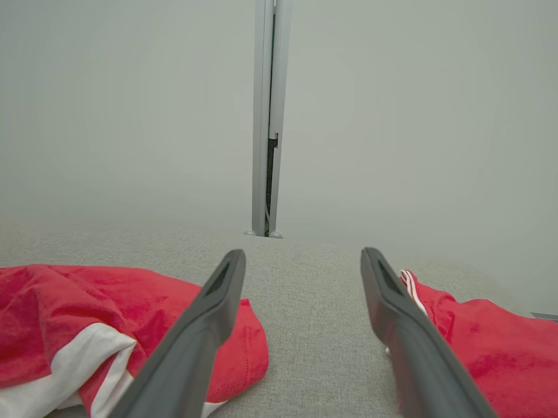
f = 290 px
distance camera the spot at <298, 338>
a. 48.0 centimeters b. 25.9 centimeters
b.
From where this photo was taken, how far away is the spot at <550, 152>?
a. 113.1 centimeters b. 58.9 centimeters
b.
From this vantage point, how far off is the spot at <527, 279>?
a. 34.3 centimeters b. 150.3 centimeters c. 71.9 centimeters
c.
